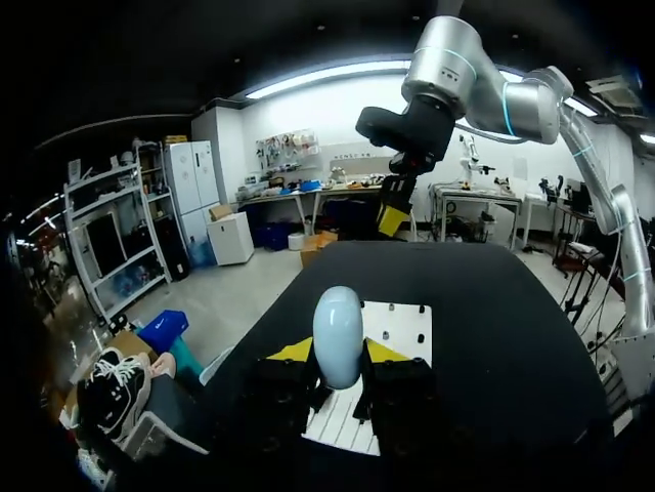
In this photo, of the surface at 403,107 and the surface at 390,280, the more distant one is the surface at 403,107.
The camera's distance to the surface at 225,280 comes out to 2.2m.
Between the surface at 295,88 and the surface at 515,310, the one more in the foreground is the surface at 515,310.
The range from the camera to the surface at 496,333 is 0.3m.
The z-distance from the camera to the surface at 359,72 is 2.3m.
The actual distance between the surface at 515,310 and the surface at 359,72 is close to 3.4m.
The distance from the surface at 403,107 to the surface at 496,333 is 3.2m.
